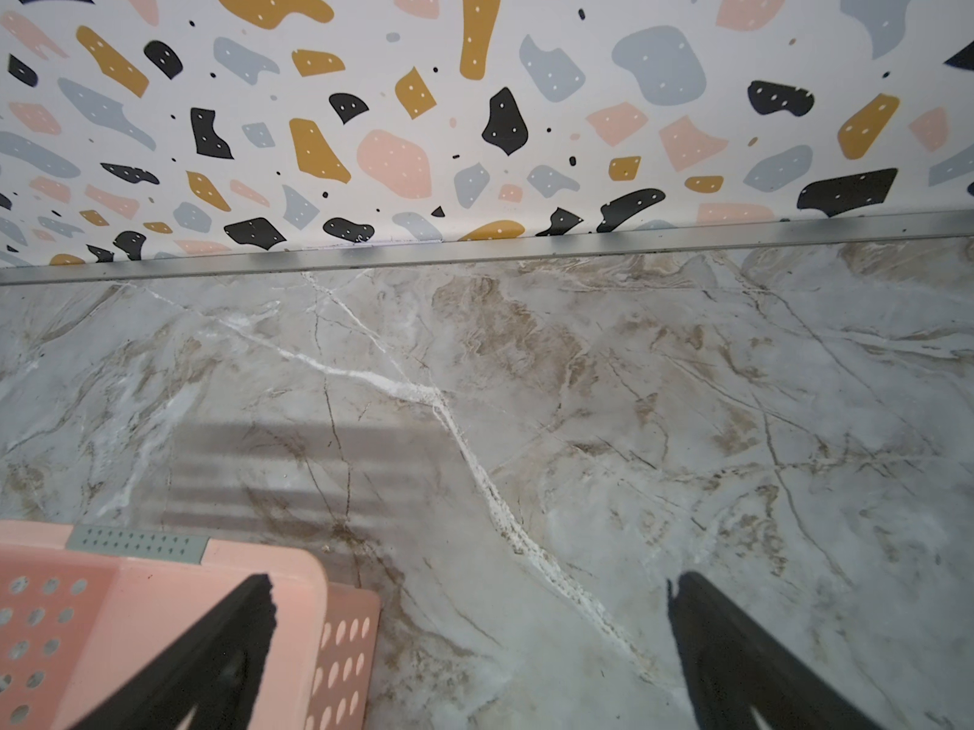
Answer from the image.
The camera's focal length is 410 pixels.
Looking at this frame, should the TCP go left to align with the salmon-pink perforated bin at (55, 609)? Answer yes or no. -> Yes
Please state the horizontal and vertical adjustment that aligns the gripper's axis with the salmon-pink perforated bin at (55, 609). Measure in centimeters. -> 24.0 to the left, 13.9 down
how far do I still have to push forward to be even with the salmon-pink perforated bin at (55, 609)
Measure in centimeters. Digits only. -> 9.0
